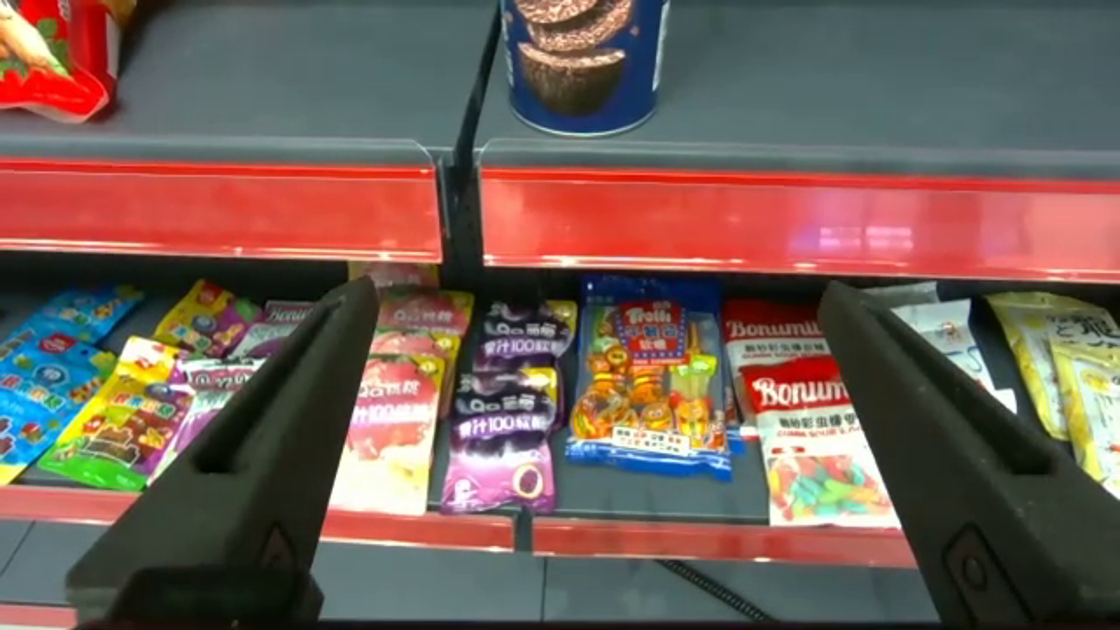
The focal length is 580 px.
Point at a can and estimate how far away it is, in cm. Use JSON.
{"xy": [585, 44], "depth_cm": 20.3}
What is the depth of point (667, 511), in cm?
54.2
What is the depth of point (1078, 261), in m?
0.225
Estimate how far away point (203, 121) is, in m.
0.247
